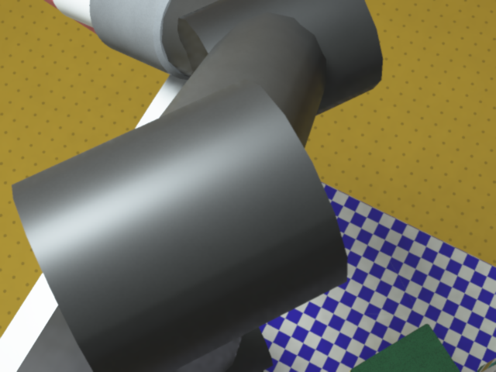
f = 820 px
Input: What distance separates point (407,353) from the camera?
A) 12.0 cm
B) 22.4 cm
C) 78.2 cm
D) 41.9 cm
Output: C
Input: Is point (397,346) farther from the camera than point (490,174), or is it the other way around?
A) point (490,174)
B) point (397,346)
Output: A
Input: how far apart point (417,149) and point (320,285)
A) 327.9 cm
B) 215.0 cm
C) 500.2 cm
D) 140.9 cm
Output: D
Input: what is distance of point (320,285) to the camera
A) 28.4 cm
B) 14.8 cm
Output: A
Input: Could you estimate how far point (417,149) is from the camera?
A) 634.4 cm
B) 165.2 cm
C) 258.8 cm
D) 405.2 cm
Output: B
Input: Which is closer to the camera if you compare point (450,54) and point (412,370)?
A) point (450,54)
B) point (412,370)
Output: B
Input: Roughly how far is point (490,174) from point (450,54) in the actual scene?
A) 28.0 cm
B) 8.0 cm
C) 14.9 cm
Output: A
